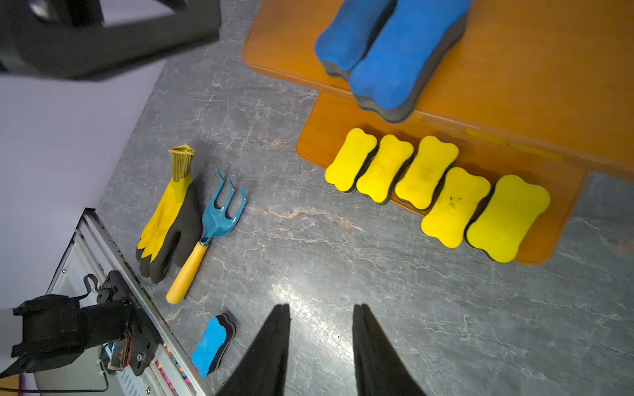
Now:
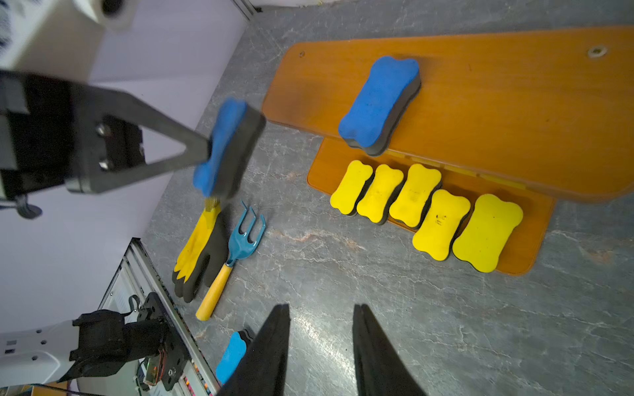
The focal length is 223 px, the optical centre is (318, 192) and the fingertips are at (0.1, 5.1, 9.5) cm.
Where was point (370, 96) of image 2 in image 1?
[398, 37]
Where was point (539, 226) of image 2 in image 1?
[561, 213]
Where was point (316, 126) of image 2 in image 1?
[319, 79]
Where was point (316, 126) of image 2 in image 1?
[318, 79]
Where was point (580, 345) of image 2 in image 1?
[589, 337]
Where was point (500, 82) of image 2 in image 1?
[592, 25]
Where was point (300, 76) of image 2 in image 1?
[295, 7]
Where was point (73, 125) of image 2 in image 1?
out of view
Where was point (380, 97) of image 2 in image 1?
[414, 39]
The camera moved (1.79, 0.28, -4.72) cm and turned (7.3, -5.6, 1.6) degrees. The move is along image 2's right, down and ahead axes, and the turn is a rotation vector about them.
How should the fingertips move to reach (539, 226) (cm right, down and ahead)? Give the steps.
Match in image 1: (561, 213)
Lens distortion: small
Without the rotation = (561, 213) rotated by (-7.3, 5.6, -1.6) degrees = (621, 239)
Shift in x = 621 − 539 = 82 px
Pixels from centre = 621 − 318 = 303 px
Depth = (focal length × move right − pixels from centre × move ahead) / shift = (223 × 1.79 − 303 × (-4.72)) / 82 = (399.17 − (-1430.16)) / 82 = 1829.33 / 82 = 22.3 cm
Right of the camera ≈ 22.2 cm
Down from the camera ≈ 3.2 cm
Offset = (right, down, depth) − fingertips = (22.2, 3.2, 22.3) − (0.1, 5.1, 9.5) = (22.1, -1.9, 12.8) cm
Would the fingertips close on that exact spot? no
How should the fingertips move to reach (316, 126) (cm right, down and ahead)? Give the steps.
Match in image 1: (319, 79)
Lens distortion: small
Without the rotation = (319, 79) rotated by (-7.3, 5.6, -1.6) degrees = (338, 112)
Shift in x = 338 − 316 = 22 px
Pixels from centre = 338 − 318 = 20 px
Depth = (focal length × move right − pixels from centre × move ahead) / shift = (223 × 1.79 − 20 × (-4.72)) / 22 = (399.17 − (-94.4)) / 22 = 493.57 / 22 = 22.4 cm
Right of the camera ≈ -0.1 cm
Down from the camera ≈ -6.2 cm
Offset = (right, down, depth) − fingertips = (-0.1, -6.2, 22.4) − (0.1, 5.1, 9.5) = (-0.2, -11.3, 12.9) cm
Would the fingertips close on that exact spot? no
